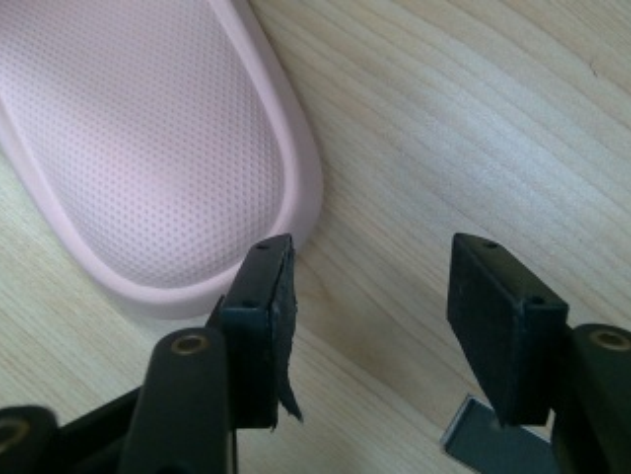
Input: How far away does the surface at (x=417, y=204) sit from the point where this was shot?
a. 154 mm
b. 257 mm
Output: a.
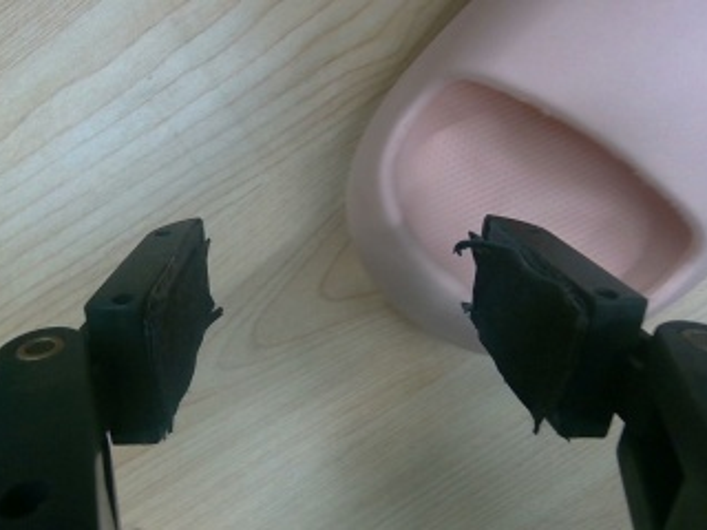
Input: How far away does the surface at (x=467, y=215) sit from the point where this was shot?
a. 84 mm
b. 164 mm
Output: b.
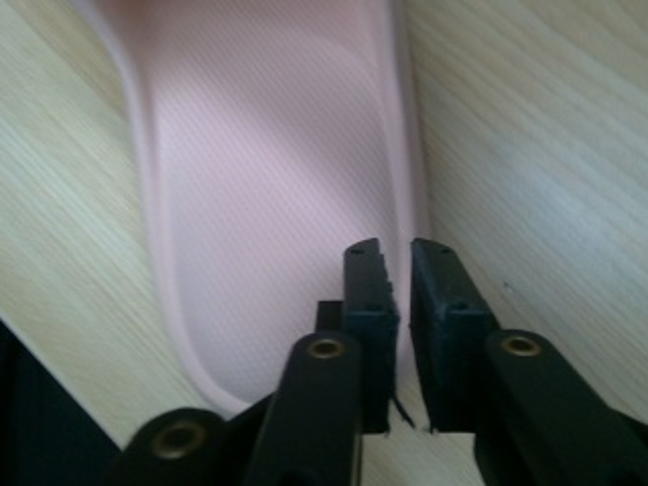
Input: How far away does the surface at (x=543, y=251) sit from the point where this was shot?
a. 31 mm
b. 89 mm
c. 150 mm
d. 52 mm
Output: c.
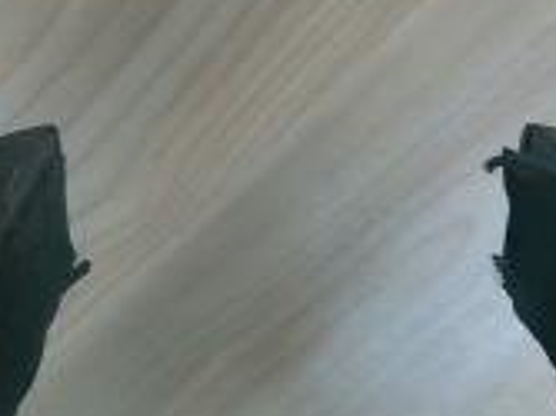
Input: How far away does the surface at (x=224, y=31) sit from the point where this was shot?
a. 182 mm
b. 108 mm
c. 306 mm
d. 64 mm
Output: a.
